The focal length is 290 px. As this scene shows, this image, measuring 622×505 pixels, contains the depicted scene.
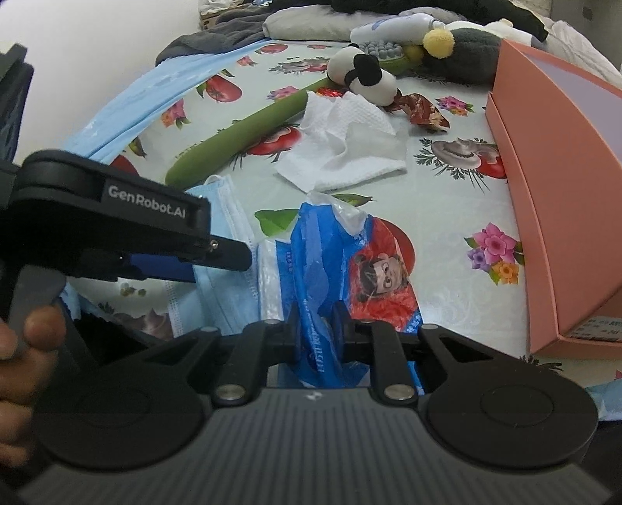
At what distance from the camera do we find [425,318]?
174 mm

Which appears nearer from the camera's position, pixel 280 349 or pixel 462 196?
pixel 280 349

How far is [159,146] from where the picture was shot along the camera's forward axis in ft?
0.916

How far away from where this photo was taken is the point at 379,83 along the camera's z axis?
291mm

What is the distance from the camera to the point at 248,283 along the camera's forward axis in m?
0.183

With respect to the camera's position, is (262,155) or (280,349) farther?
(262,155)

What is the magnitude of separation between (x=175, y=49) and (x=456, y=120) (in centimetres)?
88.4

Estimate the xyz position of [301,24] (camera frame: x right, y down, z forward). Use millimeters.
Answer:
(-35, -550, 582)

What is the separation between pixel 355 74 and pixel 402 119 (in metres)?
0.080

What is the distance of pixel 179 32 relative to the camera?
1.245 m

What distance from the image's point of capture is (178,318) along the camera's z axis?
0.192 m

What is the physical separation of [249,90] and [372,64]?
0.220 meters

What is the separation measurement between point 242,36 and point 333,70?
49.9cm

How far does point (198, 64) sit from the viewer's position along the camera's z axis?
56.6 centimetres

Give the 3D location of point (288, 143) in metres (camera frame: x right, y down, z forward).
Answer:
(-0.030, -0.109, 0.310)

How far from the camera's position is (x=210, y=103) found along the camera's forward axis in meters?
0.364

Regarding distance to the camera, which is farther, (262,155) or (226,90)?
(226,90)

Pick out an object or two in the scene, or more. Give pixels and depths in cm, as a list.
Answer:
- open orange box (544, 194): 16.3 cm
- red wrapper (420, 111): 29.2 cm
- mask (229, 218): 22.8 cm
